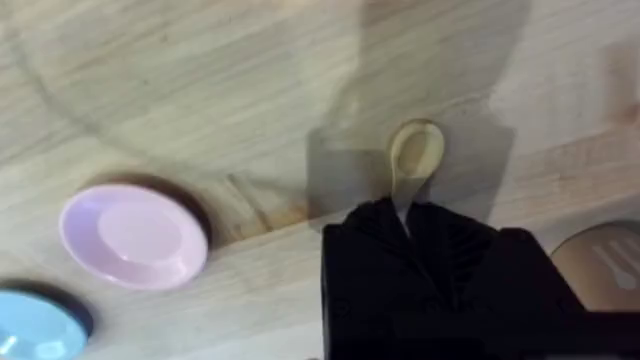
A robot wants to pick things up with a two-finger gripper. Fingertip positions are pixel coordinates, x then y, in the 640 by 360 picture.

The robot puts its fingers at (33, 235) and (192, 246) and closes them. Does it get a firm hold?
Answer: No

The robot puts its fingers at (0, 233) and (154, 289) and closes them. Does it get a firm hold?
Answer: No

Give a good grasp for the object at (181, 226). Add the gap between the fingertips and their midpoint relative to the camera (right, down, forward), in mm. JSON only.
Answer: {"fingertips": [[61, 196], [213, 261]], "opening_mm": 90, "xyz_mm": [-101, 28, 211]}

